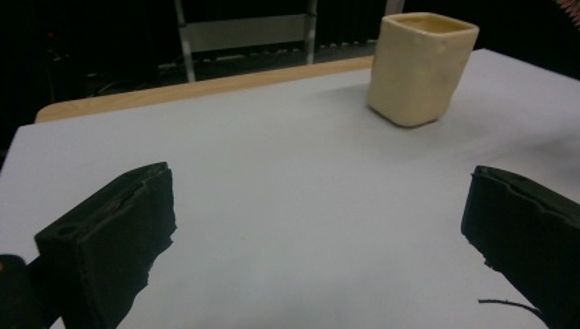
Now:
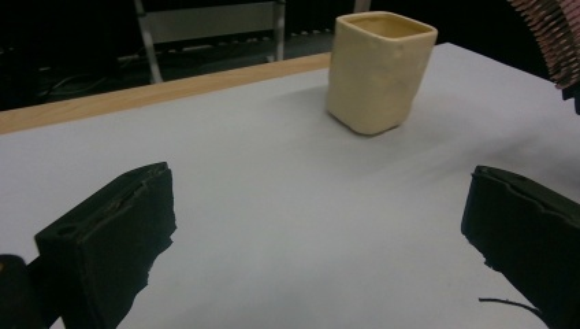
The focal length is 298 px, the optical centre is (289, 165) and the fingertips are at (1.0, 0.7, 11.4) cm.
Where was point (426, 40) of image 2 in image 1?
[468, 36]
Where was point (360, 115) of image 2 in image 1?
[401, 108]
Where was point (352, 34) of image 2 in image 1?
[397, 31]
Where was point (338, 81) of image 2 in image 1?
[381, 76]
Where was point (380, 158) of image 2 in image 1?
[420, 147]
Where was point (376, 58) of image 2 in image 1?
[420, 52]
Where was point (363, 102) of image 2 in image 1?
[405, 94]
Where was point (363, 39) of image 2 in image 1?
[408, 35]
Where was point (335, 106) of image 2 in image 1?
[377, 99]
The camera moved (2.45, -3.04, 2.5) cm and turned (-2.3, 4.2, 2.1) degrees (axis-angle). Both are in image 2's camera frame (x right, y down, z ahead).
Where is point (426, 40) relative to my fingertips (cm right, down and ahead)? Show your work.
Same point in image 1: (468, 36)
Lens distortion: small
With the camera's turn undone = (468, 36) rotated by (2.3, -4.2, -2.1) degrees = (438, 21)
Shift in y = 21 - 40 = -19 px
Pixels from centre = 21 - 165 = -144 px
Depth = (focal length · move down - pixels from centre · move ahead) / shift = (298 · (-3.04) - (-144) · 2.5) / (-19) = (-905.92 - (-360)) / (-19) = -545.92 / (-19) = 28.7 cm
Right of the camera = (x - centre x) · depth / focal length = (426 - 289) · 28.7 / 298 = 13.2 cm
Down from the camera = (y - centre y) · depth / focal length = (40 - 165) · 28.7 / 298 = -12.0 cm
Offset = (right, down, depth) - fingertips = (13.2, -12.0, 28.7) - (1.0, 0.7, 11.4) = (12.2, -12.7, 17.3) cm
Would the fingertips close on that exact spot? no
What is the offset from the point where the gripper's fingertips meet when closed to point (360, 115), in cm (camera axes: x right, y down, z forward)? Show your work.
Same point in image 1: (401, 108)
Lens distortion: small
With the camera's turn undone = (401, 108) rotated by (2.3, -4.2, -2.1) degrees = (375, 93)
Shift in y = 93 - 115 = -22 px
Pixels from centre = 93 - 165 = -72 px
Depth = (focal length · move down - pixels from centre · move ahead) / shift = (298 · (-3.04) - (-72) · 2.5) / (-22) = (-905.92 - (-180)) / (-22) = -725.92 / (-22) = 33.0 cm
Right of the camera = (x - centre x) · depth / focal length = (360 - 289) · 33.0 / 298 = 7.9 cm
Down from the camera = (y - centre y) · depth / focal length = (115 - 165) · 33.0 / 298 = -5.5 cm
Offset = (right, down, depth) - fingertips = (7.9, -5.5, 33.0) - (1.0, 0.7, 11.4) = (6.9, -6.2, 21.6) cm
Would the fingertips close on that exact spot? no
